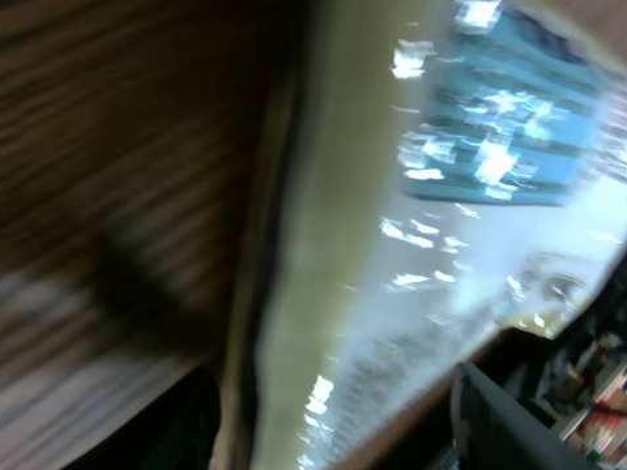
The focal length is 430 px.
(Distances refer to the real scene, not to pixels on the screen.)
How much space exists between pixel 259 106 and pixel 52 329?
0.180 ft

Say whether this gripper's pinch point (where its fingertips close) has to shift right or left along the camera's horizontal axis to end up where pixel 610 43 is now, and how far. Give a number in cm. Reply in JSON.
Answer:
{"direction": "right", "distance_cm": 10.2}

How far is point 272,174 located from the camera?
0.085 m

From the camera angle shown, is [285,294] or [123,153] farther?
[285,294]

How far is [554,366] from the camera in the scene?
253mm

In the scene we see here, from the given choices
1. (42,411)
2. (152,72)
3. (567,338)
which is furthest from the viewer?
(567,338)

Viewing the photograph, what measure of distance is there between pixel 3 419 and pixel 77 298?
0.029 metres

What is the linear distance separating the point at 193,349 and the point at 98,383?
0.067 feet

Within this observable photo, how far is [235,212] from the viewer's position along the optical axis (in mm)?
88

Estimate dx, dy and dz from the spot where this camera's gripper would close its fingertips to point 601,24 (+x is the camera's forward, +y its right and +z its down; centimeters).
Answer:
(3.9, 9.1, -10.4)

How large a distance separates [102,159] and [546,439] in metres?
0.080

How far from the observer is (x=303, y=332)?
3.65 inches

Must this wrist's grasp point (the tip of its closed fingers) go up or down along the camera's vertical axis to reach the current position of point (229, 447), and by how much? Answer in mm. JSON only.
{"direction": "down", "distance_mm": 21}

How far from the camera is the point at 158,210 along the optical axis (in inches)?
3.07

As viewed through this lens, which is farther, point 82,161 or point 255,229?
point 255,229

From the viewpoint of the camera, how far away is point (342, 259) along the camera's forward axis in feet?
0.283

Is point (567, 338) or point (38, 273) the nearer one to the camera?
point (38, 273)

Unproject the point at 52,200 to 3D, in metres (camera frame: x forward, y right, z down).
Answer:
(0.067, -0.040, -0.005)

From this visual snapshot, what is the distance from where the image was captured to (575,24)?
0.125 metres

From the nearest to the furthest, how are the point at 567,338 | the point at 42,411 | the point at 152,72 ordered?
1. the point at 152,72
2. the point at 42,411
3. the point at 567,338

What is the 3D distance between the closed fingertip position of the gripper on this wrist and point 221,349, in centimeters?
3.0

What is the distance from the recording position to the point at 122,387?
9.5 centimetres

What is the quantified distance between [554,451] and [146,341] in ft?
0.256

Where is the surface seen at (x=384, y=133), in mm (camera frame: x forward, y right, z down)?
(76, 13, -18)

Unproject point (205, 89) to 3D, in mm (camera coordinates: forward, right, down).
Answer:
(71, -18, -24)

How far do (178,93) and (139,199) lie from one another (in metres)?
0.019

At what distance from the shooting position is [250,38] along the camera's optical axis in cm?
7.1
